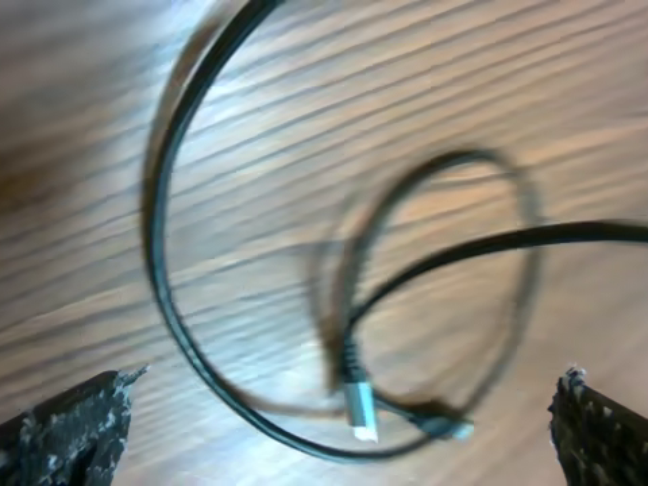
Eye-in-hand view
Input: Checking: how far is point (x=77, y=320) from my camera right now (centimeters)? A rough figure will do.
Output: About 14 cm
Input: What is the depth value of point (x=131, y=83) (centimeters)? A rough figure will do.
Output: About 13 cm
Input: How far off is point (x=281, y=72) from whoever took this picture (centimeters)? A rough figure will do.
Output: About 14 cm
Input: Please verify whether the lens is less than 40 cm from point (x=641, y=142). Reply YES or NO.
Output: YES
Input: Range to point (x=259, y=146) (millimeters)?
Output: About 148 mm
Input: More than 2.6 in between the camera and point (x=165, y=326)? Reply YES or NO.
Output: YES
